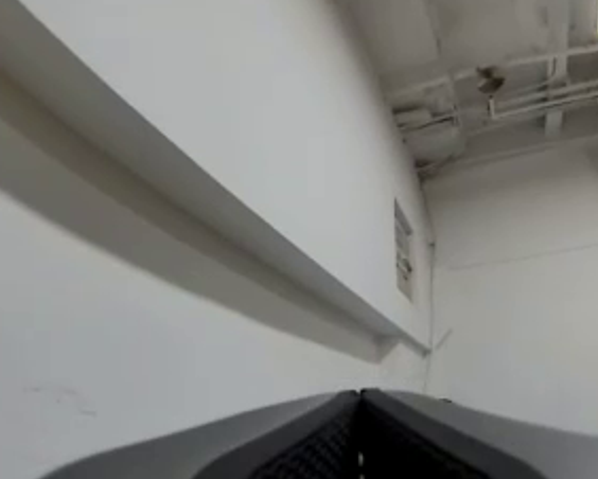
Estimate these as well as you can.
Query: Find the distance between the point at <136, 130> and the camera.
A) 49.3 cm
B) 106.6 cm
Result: A)
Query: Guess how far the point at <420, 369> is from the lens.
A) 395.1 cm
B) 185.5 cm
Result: B)
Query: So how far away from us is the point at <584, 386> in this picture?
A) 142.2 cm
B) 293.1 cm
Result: A)
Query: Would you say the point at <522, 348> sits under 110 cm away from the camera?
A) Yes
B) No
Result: B)
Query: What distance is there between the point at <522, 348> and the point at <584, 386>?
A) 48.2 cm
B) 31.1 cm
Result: A)
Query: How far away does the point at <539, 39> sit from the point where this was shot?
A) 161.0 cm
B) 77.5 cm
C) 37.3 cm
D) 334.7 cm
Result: A)
